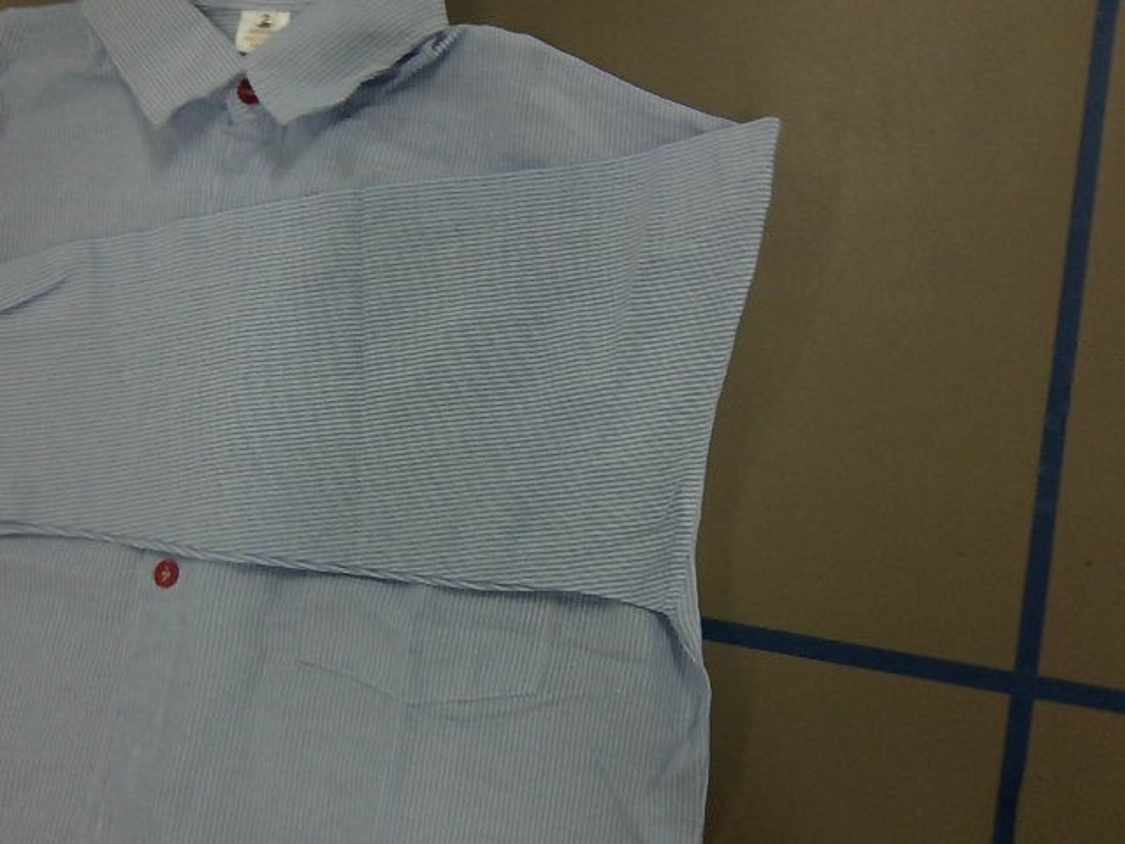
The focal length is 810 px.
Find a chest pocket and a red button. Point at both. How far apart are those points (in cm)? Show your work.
Chest pocket: pixel (419, 642), depth ≈ 36.1 cm
Red button: pixel (166, 575), depth ≈ 37.4 cm
Offset in the image plane ≈ 12.2 cm
Depth offset = 37.4 - 36.1 = 1.3 cm
Distance = √(offset in the image plane² + depth offset²) = √(12.2² + 1.3²) = 12.3 cm
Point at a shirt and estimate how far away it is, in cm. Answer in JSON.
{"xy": [373, 291], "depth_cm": 38.7}
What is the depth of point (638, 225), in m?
0.374
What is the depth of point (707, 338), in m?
0.361
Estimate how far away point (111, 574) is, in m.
0.378
